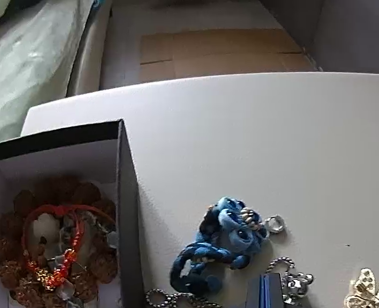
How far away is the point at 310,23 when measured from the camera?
106.0cm

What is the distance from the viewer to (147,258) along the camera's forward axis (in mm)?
171

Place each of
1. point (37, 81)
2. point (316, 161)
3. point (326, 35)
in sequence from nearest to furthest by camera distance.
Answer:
point (316, 161) < point (37, 81) < point (326, 35)

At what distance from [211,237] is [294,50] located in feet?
3.910

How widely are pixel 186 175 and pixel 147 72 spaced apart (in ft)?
3.031

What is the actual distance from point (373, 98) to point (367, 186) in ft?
0.415

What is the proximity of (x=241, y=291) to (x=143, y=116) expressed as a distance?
164 millimetres

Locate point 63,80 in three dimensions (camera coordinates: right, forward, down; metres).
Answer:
(-0.221, 0.455, -0.131)

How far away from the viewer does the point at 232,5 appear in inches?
57.98

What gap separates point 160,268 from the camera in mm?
167

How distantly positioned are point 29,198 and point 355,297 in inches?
8.89

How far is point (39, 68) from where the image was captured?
1.179 ft

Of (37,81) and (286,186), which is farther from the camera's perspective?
(37,81)

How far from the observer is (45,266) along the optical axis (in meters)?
0.148

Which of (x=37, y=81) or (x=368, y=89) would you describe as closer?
(x=368, y=89)

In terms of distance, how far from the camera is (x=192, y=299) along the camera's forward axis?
153 mm

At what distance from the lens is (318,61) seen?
1.047 metres

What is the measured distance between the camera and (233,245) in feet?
0.515

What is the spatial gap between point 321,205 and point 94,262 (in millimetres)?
157

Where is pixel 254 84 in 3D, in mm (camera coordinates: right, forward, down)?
(61, 277, -69)

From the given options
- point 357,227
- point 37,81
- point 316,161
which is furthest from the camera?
point 37,81

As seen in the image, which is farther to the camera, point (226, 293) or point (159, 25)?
point (159, 25)

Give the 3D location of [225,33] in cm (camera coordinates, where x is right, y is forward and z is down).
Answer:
(13.5, 124.4, -55.4)
